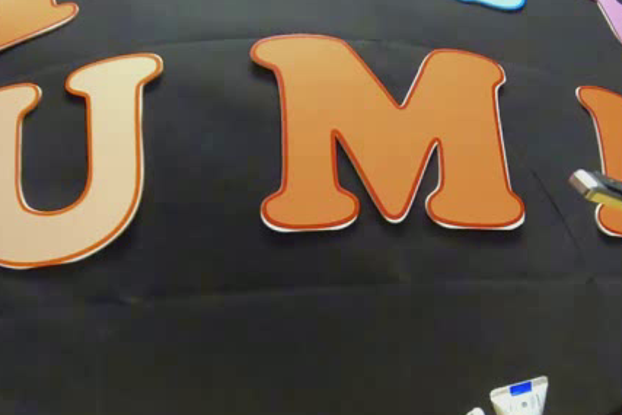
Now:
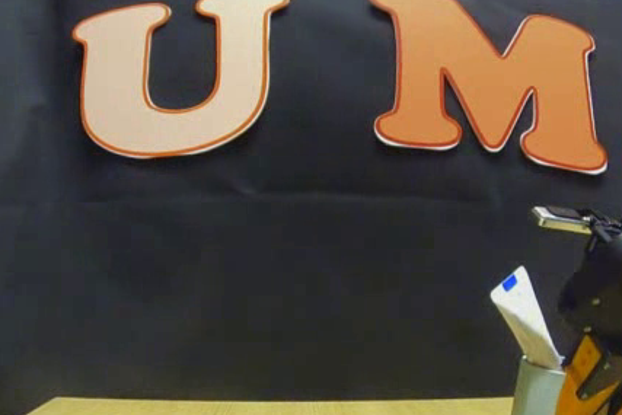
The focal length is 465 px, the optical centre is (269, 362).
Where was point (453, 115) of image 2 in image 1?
[348, 186]
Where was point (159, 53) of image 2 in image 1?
[30, 143]
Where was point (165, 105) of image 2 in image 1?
[39, 205]
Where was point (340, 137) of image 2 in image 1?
[224, 227]
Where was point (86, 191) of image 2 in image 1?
out of view
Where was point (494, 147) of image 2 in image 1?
[396, 217]
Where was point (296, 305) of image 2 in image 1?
[197, 414]
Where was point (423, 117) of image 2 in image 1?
[314, 193]
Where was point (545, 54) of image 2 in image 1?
[449, 96]
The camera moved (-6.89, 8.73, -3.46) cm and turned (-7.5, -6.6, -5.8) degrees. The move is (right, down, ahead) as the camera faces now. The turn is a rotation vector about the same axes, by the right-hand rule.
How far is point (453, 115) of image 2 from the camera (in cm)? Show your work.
Match in image 1: (348, 186)
Lens distortion: too large to triangulate
Depth ≈ 55.8 cm
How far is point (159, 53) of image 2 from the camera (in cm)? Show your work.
Match in image 1: (30, 143)
Lens distortion: too large to triangulate
Depth ≈ 53.0 cm
